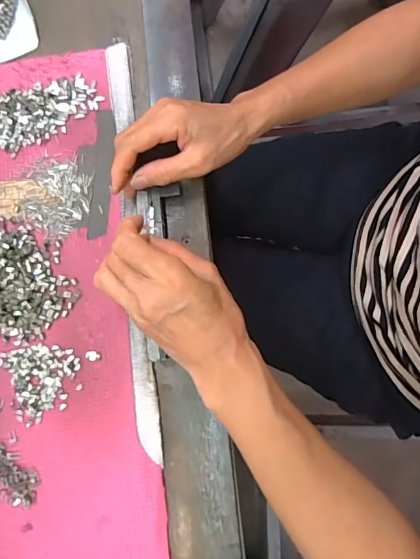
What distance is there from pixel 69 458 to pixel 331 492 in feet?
0.70

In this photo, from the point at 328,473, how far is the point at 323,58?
33.1 centimetres

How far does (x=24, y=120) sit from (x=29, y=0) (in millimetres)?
137

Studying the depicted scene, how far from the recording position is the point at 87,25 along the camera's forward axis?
0.38m

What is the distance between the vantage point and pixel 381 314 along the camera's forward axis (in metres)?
0.45

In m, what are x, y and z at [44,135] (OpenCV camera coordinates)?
(-0.160, -0.139, 0.366)

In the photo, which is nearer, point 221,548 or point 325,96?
point 325,96

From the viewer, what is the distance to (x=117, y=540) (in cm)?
38.0

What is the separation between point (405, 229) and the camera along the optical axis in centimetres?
40.2

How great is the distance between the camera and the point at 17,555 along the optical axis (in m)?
0.38

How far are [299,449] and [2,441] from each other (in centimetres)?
25.2

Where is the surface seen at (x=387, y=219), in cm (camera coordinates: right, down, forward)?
(19.0, -6.9, 44.7)

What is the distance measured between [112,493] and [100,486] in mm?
12

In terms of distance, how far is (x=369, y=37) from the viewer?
0.34 m

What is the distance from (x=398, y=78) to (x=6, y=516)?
1.682ft

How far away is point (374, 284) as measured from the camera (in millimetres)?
450

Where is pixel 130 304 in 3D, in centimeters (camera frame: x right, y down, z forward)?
(-5.7, 1.5, 29.6)

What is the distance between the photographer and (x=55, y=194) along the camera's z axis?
1.215ft

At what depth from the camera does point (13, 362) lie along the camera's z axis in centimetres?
37.3

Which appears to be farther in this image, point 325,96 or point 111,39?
point 111,39

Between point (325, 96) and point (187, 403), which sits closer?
point (325, 96)
